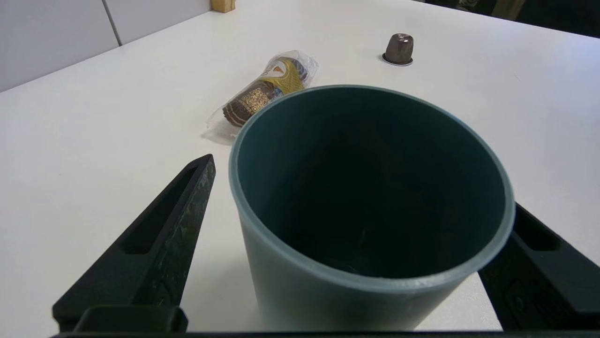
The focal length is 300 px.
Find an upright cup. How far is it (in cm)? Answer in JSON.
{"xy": [370, 206], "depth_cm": 12.5}
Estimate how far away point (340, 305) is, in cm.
5.8
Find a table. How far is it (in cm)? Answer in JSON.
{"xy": [93, 140], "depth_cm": 23.2}
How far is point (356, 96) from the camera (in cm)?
9.9
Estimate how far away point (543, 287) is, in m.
0.069
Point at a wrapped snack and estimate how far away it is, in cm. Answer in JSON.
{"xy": [263, 91], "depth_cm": 23.1}
